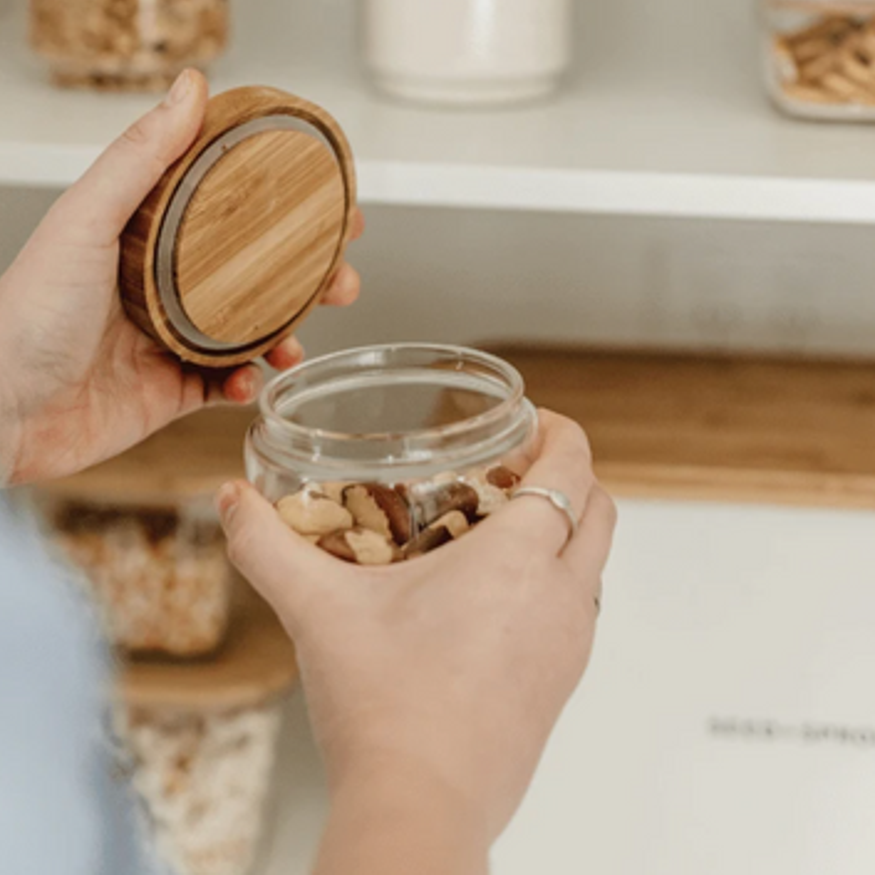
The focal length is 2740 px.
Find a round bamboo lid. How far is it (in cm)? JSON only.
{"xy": [241, 229], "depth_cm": 98.6}
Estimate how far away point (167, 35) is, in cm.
123.7
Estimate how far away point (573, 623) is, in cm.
83.7
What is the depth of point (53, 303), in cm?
100.2
